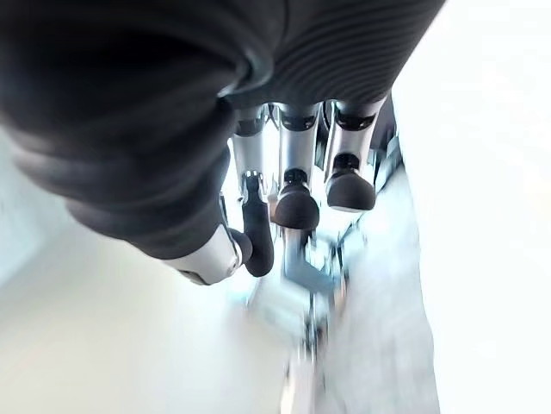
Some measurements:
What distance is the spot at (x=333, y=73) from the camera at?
roughly 79 millimeters
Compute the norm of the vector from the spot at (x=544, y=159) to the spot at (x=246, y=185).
roughly 275 millimeters
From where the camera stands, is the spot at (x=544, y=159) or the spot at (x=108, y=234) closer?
the spot at (x=108, y=234)
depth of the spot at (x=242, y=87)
roughly 68 millimeters
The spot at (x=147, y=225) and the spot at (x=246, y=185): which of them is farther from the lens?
the spot at (x=246, y=185)
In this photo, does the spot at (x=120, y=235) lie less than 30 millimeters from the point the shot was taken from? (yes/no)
no
